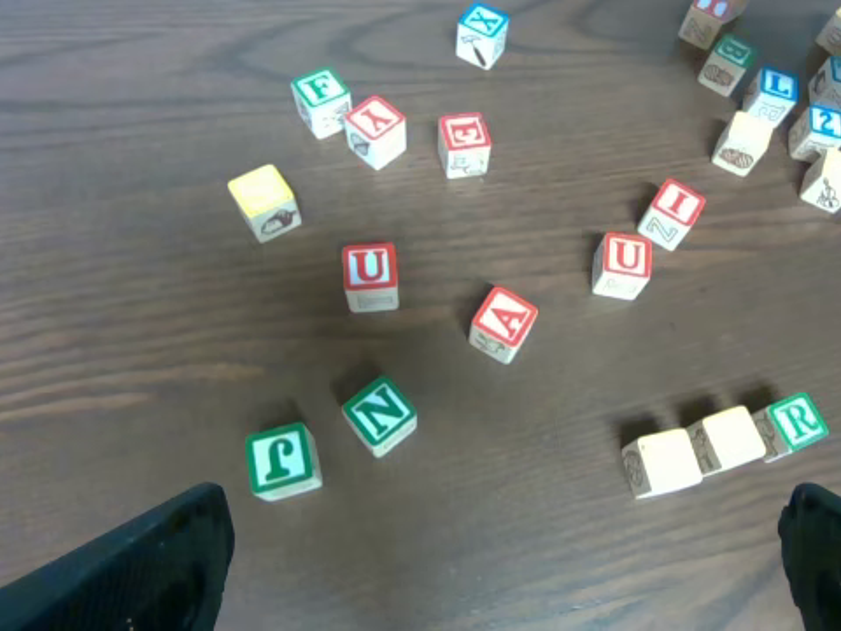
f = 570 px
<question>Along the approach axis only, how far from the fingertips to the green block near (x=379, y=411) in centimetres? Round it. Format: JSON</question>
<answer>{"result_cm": 17}</answer>
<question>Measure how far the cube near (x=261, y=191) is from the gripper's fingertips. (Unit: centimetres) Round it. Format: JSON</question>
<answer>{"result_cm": 30}</answer>
